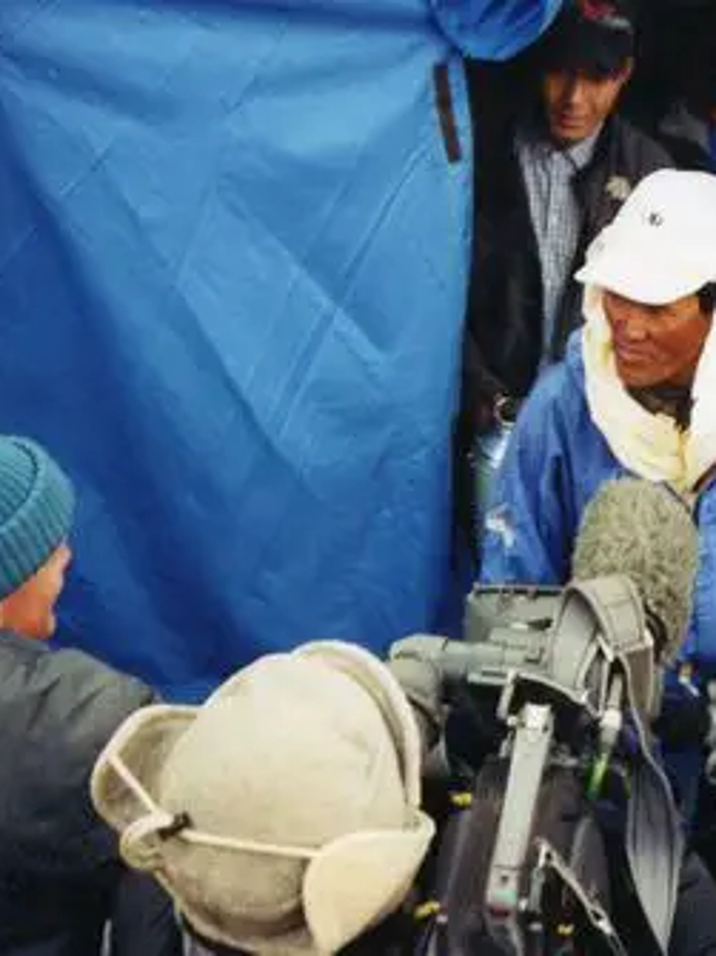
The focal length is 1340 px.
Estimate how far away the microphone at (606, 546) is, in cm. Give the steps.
Edge pixels: (424, 714), (690, 506)
True size across the view ~ 41.6 cm
Apparent size = sqrt((690 - 424)**2 + (714 - 506)**2) = 338 px
Depth = focal length * true size / apparent size = 1340 * 41.6 / 338 = 164.9 cm
